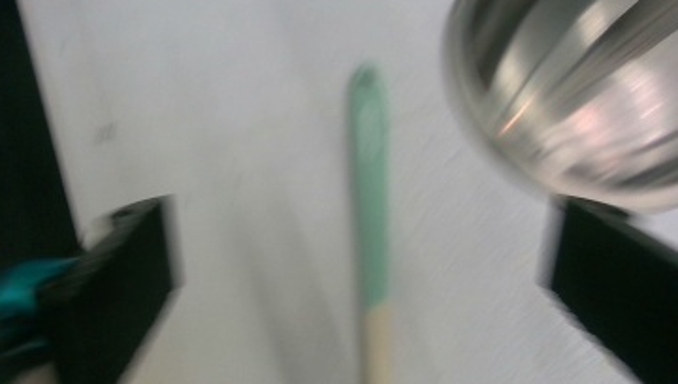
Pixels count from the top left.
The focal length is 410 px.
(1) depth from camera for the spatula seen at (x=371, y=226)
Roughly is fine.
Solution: 0.18m
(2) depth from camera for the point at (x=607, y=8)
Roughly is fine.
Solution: 0.20m
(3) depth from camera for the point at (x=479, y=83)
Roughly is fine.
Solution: 0.19m
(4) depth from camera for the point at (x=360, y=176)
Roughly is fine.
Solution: 0.19m
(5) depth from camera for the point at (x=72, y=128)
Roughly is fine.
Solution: 0.18m
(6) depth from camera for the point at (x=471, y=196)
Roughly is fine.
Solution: 0.19m
